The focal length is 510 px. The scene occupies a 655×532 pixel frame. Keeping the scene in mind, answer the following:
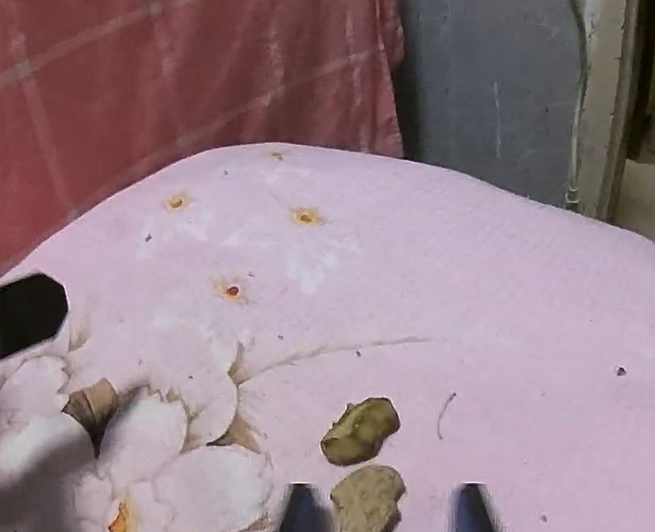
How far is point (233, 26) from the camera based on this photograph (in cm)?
36.3

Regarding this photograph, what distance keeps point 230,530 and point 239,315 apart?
0.277 ft

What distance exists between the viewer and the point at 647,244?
0.191 meters

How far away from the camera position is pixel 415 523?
0.375 feet

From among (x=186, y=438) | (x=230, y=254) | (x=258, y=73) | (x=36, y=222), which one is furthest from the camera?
(x=258, y=73)

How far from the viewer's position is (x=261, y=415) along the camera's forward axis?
0.498ft

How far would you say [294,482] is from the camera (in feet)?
0.425

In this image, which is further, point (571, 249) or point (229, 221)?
point (229, 221)

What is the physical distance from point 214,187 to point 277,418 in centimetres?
13.5

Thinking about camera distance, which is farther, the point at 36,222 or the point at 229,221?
the point at 36,222

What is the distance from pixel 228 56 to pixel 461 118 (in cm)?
35.7

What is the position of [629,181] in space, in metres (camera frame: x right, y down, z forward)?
(0.772, -0.256, 1.151)

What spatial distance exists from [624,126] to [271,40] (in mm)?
446

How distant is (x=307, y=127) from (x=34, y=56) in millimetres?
268

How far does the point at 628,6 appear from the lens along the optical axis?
0.443 meters

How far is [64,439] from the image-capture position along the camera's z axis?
0.478ft

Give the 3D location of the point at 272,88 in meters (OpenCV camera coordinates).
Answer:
(-0.049, -0.154, 0.418)

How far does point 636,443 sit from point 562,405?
0.083 ft

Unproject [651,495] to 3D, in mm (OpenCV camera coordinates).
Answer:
(84, 56, 102)

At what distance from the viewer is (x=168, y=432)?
0.147 metres

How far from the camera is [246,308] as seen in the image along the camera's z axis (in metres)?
0.188

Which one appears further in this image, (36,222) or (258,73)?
(258,73)

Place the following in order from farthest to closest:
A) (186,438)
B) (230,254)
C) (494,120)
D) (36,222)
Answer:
(494,120)
(36,222)
(230,254)
(186,438)
